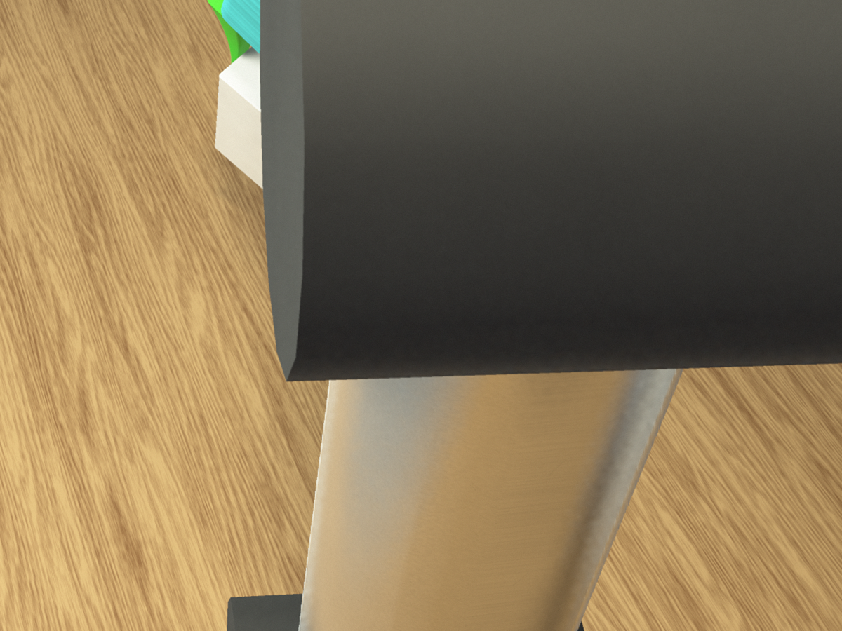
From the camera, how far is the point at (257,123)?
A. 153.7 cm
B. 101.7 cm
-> B
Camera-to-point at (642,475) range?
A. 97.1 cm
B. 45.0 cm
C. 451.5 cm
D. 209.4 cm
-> A
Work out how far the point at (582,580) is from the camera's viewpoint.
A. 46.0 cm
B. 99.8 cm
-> A
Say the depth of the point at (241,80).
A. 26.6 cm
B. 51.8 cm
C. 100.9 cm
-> C
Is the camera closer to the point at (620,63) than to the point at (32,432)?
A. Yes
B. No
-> A
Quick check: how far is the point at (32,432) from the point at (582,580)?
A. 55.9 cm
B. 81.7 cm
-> A
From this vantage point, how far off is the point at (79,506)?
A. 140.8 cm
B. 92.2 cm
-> B
